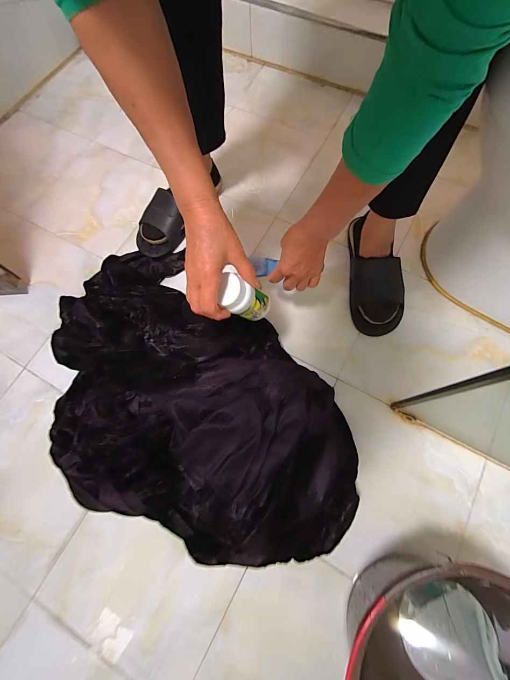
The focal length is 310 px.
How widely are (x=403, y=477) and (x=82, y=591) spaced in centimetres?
58.6

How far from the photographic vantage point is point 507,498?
53.8cm

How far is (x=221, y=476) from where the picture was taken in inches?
19.32

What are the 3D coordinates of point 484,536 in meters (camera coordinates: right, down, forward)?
(0.390, 0.335, 0.519)

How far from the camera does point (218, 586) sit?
0.518 metres

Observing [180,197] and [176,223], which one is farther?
[176,223]

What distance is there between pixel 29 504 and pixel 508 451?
2.916 feet

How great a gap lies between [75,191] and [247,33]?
0.671 meters

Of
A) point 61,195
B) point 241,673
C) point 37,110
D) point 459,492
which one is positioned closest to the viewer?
point 241,673

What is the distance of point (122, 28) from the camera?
28.0 cm

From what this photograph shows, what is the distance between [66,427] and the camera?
0.578 meters

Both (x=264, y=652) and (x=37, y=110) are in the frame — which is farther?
(x=37, y=110)

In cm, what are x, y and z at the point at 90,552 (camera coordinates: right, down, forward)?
(-29.1, 37.5, 53.9)

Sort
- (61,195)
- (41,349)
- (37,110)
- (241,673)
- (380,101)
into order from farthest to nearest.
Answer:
(37,110) > (61,195) > (41,349) > (241,673) > (380,101)

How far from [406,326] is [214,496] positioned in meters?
0.506

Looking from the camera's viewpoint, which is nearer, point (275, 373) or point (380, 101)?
point (380, 101)

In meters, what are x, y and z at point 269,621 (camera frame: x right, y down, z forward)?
(0.023, 0.462, 0.500)

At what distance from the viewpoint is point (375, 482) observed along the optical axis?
1.793 ft

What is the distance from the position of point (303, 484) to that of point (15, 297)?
75.8cm

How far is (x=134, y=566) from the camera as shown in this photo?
53.5 cm

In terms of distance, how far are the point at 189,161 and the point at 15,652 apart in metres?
0.799

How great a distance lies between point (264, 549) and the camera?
43.9 cm

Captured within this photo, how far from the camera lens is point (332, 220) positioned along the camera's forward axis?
0.420 meters
